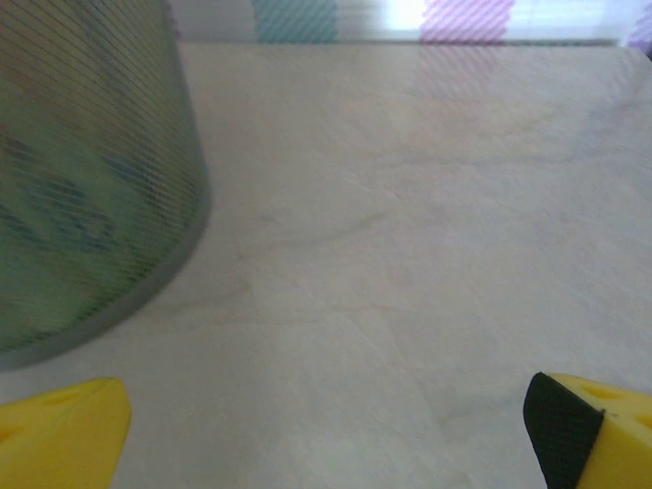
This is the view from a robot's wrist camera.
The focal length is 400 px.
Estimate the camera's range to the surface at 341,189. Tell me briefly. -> Roughly 0.271 metres.
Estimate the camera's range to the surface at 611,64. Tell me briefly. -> Roughly 0.365 metres.
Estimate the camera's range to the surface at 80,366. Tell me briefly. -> Roughly 0.197 metres.
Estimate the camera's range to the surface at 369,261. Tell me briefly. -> Roughly 0.232 metres.
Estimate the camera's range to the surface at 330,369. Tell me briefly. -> Roughly 0.191 metres.
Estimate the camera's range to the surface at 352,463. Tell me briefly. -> Roughly 0.165 metres.
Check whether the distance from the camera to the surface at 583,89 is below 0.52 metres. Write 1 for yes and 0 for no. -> 1
